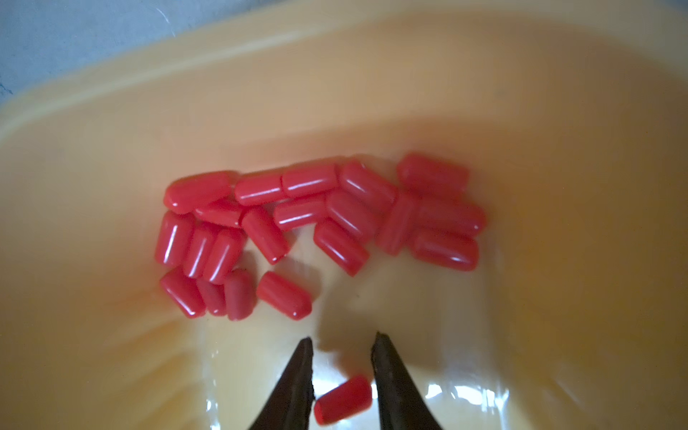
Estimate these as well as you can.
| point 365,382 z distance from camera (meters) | 0.10 |
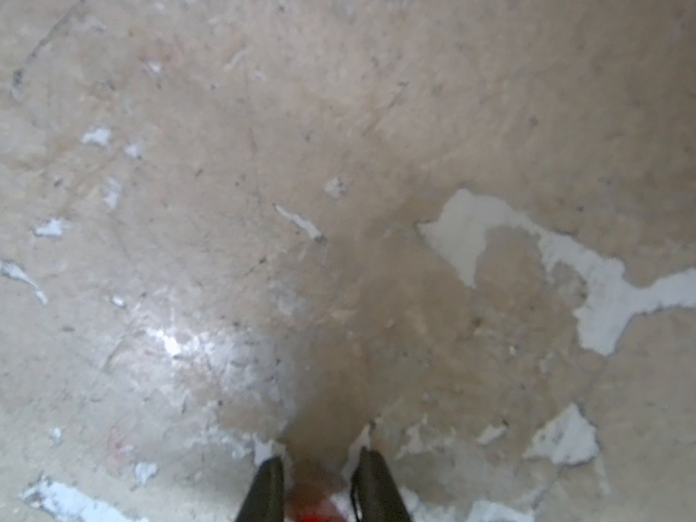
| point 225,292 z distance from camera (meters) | 0.09 |
